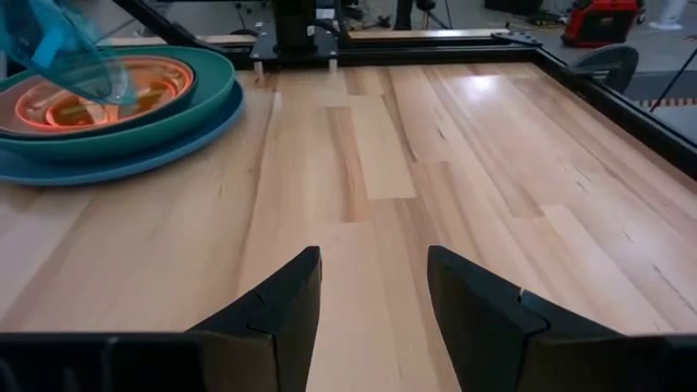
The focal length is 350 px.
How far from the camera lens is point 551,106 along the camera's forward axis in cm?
41.7

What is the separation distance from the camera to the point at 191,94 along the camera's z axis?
0.35 metres

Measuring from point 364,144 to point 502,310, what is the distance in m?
0.30

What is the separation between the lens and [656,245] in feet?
0.82

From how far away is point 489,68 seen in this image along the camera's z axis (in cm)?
50.9

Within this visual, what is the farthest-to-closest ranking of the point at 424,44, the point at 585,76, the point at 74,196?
the point at 424,44 → the point at 585,76 → the point at 74,196

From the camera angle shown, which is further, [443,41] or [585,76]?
[443,41]

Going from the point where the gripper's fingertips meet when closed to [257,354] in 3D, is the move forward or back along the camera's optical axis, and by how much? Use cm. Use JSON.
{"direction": "back", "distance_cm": 6.1}

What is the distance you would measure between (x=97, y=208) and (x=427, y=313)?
0.27 m

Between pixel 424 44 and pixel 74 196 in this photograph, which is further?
pixel 424 44

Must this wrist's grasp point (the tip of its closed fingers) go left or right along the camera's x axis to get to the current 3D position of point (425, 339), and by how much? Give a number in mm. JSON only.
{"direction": "right", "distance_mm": 34}

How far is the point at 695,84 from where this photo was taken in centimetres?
229.5

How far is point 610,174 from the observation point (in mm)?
313

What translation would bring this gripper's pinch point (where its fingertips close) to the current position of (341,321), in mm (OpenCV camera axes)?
(-13, 54, 97)

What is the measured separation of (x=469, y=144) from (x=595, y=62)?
246 millimetres

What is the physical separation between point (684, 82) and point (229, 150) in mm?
3164

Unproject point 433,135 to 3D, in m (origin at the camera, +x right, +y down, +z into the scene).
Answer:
(0.092, -0.065, 0.367)

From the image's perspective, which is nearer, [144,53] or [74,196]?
[74,196]

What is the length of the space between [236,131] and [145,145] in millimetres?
93

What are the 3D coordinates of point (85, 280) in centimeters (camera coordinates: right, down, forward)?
(-16.9, 5.4, 22.8)

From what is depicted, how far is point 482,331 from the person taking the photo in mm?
74

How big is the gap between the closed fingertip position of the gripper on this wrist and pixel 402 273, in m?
0.13

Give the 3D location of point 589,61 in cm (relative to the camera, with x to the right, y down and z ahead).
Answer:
(31.1, -17.4, 44.6)

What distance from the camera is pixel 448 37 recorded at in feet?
1.89

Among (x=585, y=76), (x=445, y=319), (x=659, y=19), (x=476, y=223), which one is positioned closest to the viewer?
(x=445, y=319)

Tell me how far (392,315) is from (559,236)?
0.14 metres

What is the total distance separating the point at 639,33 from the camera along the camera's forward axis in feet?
10.30
